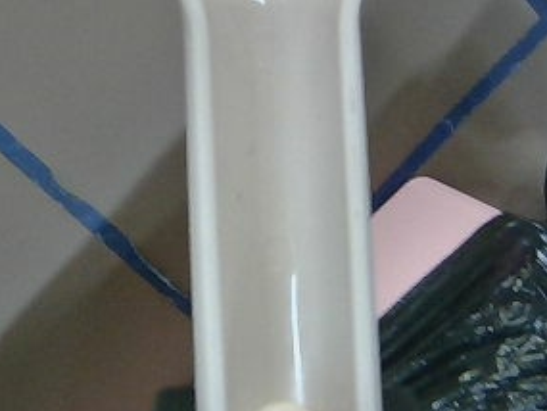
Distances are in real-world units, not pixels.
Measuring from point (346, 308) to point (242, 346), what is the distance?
0.02 metres

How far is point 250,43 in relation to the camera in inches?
6.28

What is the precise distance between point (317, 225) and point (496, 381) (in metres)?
0.22

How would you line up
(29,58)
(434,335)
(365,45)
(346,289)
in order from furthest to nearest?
(365,45) > (29,58) > (434,335) > (346,289)

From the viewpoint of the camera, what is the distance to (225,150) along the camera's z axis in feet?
0.51

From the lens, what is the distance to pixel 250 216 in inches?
6.08

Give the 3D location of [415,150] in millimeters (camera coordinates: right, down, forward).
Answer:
(70, -27, 445)

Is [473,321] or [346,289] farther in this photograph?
[473,321]

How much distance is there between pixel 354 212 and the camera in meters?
0.15

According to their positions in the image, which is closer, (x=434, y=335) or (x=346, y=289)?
(x=346, y=289)

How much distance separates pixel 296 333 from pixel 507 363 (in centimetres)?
22.3

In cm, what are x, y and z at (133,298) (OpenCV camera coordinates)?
(-6.8, 4.5, 43.4)

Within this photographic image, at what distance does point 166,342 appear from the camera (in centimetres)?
44.4

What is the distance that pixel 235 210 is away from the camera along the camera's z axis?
15.4 cm

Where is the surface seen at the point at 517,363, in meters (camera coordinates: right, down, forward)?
(0.093, 0.060, 0.355)

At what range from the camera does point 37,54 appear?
0.39 metres

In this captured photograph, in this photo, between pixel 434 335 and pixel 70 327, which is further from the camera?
pixel 70 327

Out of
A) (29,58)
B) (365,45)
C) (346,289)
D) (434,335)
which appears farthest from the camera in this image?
(365,45)

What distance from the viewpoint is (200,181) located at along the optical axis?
0.503 ft

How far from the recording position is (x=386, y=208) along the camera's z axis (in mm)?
444

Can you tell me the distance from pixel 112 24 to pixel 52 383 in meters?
0.18

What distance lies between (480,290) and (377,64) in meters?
0.12
